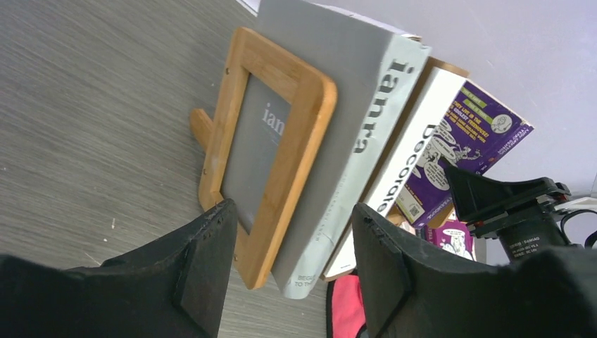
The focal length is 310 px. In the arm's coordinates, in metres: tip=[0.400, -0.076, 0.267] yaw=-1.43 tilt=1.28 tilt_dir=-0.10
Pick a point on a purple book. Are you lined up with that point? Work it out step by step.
Purple book: at (481, 129)
Spot straight below the gripper: (154, 242)
Offset right in the image ≈ 0.302 m
Offset up in the image ≈ 0.139 m
Image right, in the arm's axes = (cos(yaw), sin(yaw)) = (cos(-1.43), sin(-1.43)) = (0.140, -0.990)
Image up, in the arm's axes = (-sin(yaw), cos(yaw)) = (0.990, 0.140)
Move = offset right × image right + offset up × image up = 0.302 × (0.140, -0.990) + 0.139 × (0.990, 0.140) = (0.180, -0.280) m
Target = tip + move = (0.400, -0.076) + (0.180, -0.280) = (0.580, -0.356) m
Distance to move = √(0.180² + (-0.280)²) = 0.333 m
Lined up (within 0.02 m)? 0.333 ≥ 0.02, so no
